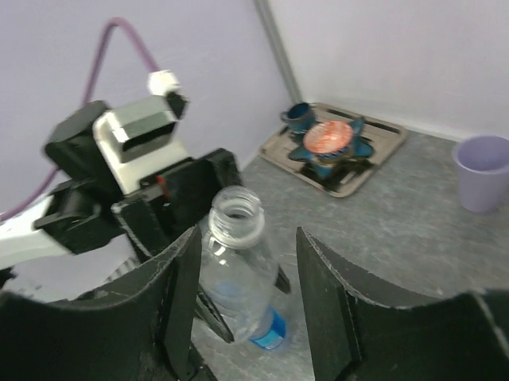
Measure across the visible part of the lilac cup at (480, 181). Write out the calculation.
True span: about 13.9 cm
Edge pixels: (480, 136), (480, 212)
Span in the image = 212 - 136 = 76 px
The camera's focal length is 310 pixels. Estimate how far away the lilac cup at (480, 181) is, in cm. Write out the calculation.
Depth = focal length * true span / span in the image = 310 * 13.9 / 76 = 56.7 cm
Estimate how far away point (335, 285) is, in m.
0.082
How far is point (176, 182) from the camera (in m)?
0.242
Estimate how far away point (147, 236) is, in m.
0.221
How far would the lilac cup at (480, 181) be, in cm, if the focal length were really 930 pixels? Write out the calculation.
Depth = focal length * true span / span in the image = 930 * 13.9 / 76 = 170.1 cm
